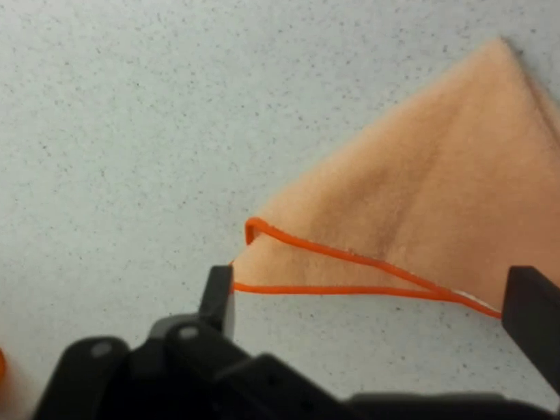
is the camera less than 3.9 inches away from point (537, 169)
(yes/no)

no

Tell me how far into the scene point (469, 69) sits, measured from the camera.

9.8 inches

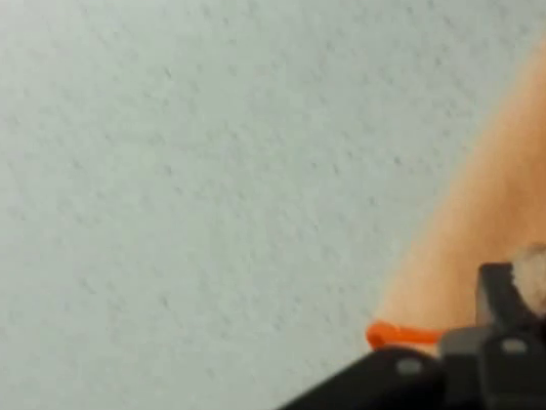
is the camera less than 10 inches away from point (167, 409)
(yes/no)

no

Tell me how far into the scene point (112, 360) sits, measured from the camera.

16.2 inches

